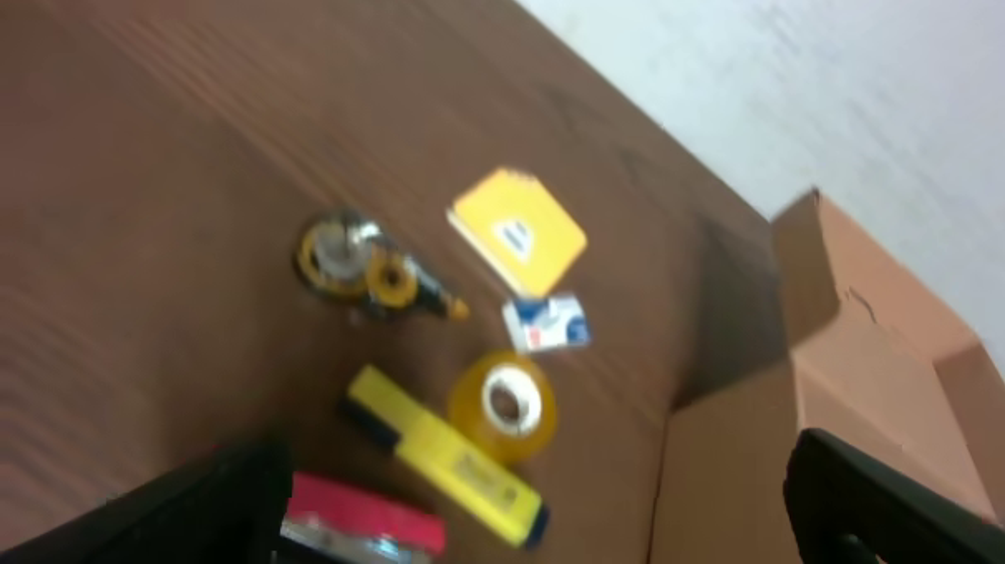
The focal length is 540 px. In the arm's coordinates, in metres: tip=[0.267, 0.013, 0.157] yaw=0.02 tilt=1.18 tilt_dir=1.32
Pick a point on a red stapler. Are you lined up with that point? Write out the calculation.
Red stapler: at (365, 513)
Where the gripper would land if it went straight down: below the picture
Offset right in the picture: about 0.018 m
Offset up in the picture: about 0.020 m
Picture right, in the arm's axes = (cos(yaw), sin(yaw)) = (cos(0.02), sin(0.02)) = (1.000, 0.020)
Picture up, in the arm's axes = (-sin(yaw), cos(yaw)) = (-0.020, 1.000)
Move = offset right * picture right + offset up * picture up = 0.018 * (1.000, 0.020) + 0.020 * (-0.020, 1.000) = (0.018, 0.020) m
New position = tip + move = (0.267, 0.013) + (0.018, 0.020) = (0.285, 0.033) m
Length of the move = sqrt(0.018^2 + 0.020^2) = 0.027 m
Lined up (within 0.02 m)? 0.027 >= 0.02, so no
